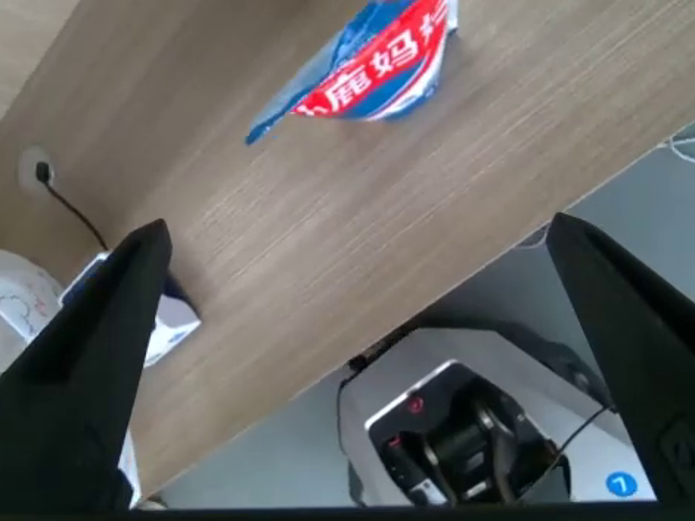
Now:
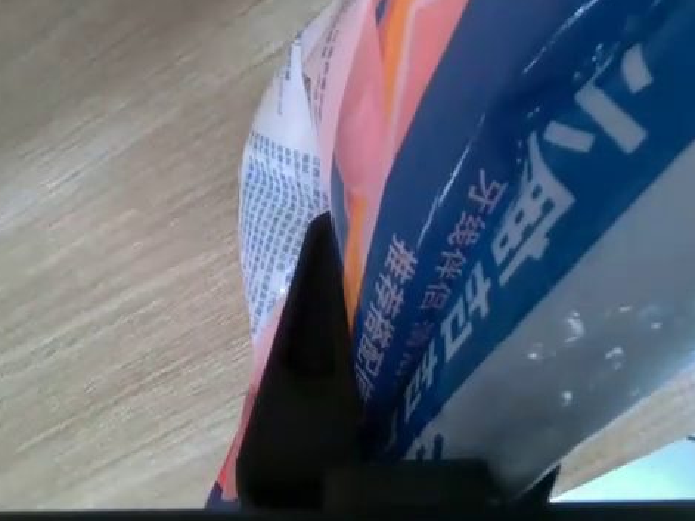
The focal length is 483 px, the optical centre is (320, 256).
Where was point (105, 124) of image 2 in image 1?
[257, 79]
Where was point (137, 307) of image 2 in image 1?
[274, 157]
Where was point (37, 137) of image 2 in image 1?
[233, 92]
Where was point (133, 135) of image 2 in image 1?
[267, 81]
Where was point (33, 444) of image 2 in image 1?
[234, 237]
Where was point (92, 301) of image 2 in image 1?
[256, 158]
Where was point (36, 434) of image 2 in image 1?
[235, 231]
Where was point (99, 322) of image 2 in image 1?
[259, 168]
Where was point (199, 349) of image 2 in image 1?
[301, 172]
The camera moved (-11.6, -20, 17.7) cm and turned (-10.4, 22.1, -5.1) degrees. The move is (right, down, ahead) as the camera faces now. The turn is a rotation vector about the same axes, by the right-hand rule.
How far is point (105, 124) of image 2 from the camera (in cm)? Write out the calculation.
In image 1: (257, 79)
Lens distortion: small
Corrected for the turn = (257, 79) rotated by (10.4, -22.1, 5.1) degrees = (54, -80)
Parallax in y = -80 − 124 = -204 px
Pixels from centre = -80 − 256 = -336 px
Depth = (focal length × move down − pixels from centre × move ahead) ÷ parallax = (483 × (-20) − (-336) × 17.7) ÷ (-204) = (-9660 − (-5947.2)) ÷ (-204) = -3712.8 ÷ (-204) = 18.2 cm
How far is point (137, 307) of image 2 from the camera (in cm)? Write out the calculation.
In image 1: (274, 157)
Lens distortion: small
Corrected for the turn = (274, 157) rotated by (10.4, -22.1, 5.1) degrees = (74, 27)
Parallax in y = 27 − 307 = -280 px
Pixels from centre = 27 − 256 = -229 px
Depth = (focal length × move down − pixels from centre × move ahead) ÷ parallax = (483 × (-20) − (-229) × 17.7) ÷ (-280) = (-9660 − (-4053.3)) ÷ (-280) = -5606.7 ÷ (-280) = 20.0 cm
